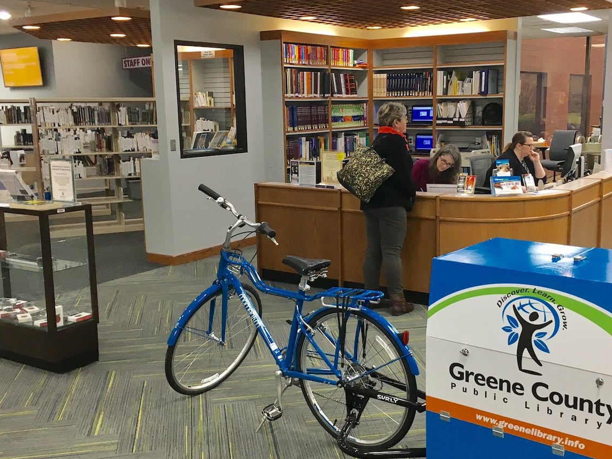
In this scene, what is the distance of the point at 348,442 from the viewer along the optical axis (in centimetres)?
323

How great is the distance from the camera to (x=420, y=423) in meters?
3.59

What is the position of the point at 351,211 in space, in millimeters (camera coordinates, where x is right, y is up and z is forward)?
(400, 151, 5877)

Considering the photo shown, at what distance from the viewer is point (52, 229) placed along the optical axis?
4.34 m

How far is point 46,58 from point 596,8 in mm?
9870

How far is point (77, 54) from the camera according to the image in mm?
12927

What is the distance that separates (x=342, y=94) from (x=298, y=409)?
633cm

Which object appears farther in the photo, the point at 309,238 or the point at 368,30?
the point at 368,30

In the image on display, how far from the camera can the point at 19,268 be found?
456 centimetres

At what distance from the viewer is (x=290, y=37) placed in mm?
8206

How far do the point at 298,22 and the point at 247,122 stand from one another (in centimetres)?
164

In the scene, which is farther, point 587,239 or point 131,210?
point 131,210

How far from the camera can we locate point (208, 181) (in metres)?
7.68

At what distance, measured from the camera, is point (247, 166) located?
822cm

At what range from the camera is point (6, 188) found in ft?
15.3

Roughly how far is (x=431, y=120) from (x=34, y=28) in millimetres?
5314

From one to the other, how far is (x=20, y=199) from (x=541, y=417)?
3677mm

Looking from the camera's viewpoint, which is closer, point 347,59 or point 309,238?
point 309,238

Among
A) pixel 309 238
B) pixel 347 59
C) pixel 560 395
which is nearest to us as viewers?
pixel 560 395

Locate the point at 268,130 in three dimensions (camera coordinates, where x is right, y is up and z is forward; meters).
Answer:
(-0.46, 1.22, 8.42)

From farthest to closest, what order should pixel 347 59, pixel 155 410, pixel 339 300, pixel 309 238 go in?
pixel 347 59 → pixel 309 238 → pixel 155 410 → pixel 339 300

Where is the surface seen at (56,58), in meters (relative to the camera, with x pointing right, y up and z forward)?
(-4.53, 3.11, 12.67)

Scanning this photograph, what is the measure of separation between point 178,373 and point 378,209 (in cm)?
204
